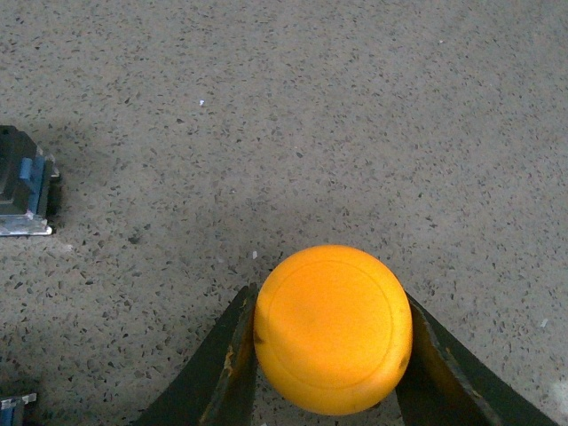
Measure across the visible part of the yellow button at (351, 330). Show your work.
Actual span ≈ 3.5 cm
Edge pixels: (255, 330), (411, 330)
Apparent span = 411 - 255 = 156 px
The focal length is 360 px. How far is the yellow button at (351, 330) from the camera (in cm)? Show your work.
Depth = focal length * actual span / apparent span = 360 * 3.5 / 156 = 8.1 cm
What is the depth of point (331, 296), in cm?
8.2
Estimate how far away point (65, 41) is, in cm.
18.6
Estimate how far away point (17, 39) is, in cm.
18.1
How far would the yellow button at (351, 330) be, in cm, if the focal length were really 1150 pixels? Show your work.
Depth = focal length * actual span / apparent span = 1150 * 3.5 / 156 = 25.8 cm
